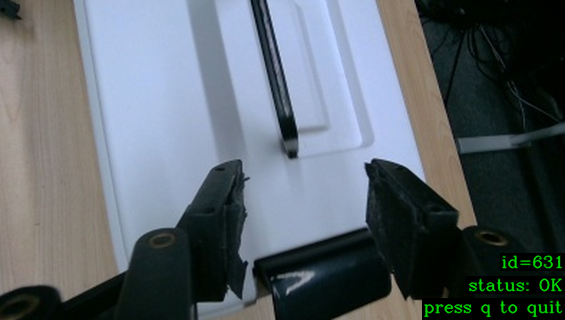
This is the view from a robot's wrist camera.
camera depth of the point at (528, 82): 1.510 m
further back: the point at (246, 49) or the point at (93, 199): the point at (93, 199)
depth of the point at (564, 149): 1.548 m
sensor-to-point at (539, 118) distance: 1.475 m
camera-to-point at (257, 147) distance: 0.192 m
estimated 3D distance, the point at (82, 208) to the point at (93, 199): 0.010 m
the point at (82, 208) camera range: 0.247 m
